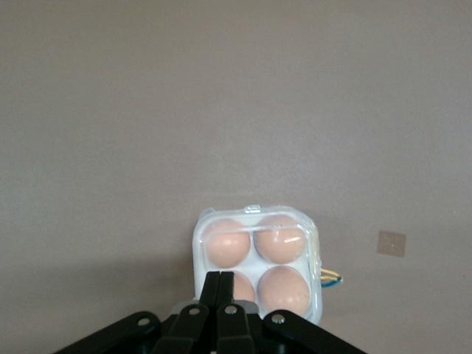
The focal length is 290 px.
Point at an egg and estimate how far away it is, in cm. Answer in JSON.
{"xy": [281, 243], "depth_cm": 23.4}
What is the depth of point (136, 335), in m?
0.102
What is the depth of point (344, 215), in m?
0.289
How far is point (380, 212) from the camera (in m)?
0.292
